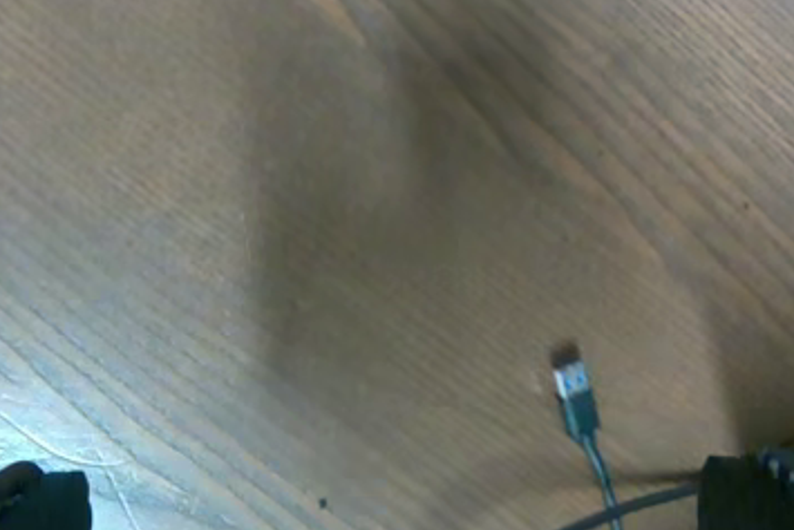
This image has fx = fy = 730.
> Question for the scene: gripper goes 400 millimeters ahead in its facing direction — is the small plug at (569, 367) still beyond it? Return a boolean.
False
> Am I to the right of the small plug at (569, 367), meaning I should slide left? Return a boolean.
False
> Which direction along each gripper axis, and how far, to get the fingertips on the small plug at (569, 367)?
73 millimeters right, 108 millimeters down and 176 millimeters forward
